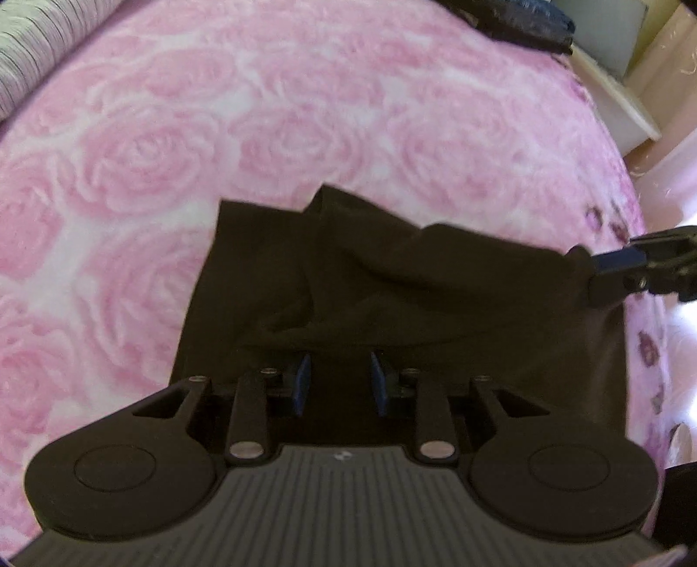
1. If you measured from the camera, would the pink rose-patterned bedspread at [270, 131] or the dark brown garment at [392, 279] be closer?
dark brown garment
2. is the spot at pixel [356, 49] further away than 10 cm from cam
Yes
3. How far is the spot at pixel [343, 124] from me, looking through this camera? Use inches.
9.5
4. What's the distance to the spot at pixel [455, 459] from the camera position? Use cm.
5.9
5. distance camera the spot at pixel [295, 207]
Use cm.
20.8
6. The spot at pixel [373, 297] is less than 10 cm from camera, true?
No
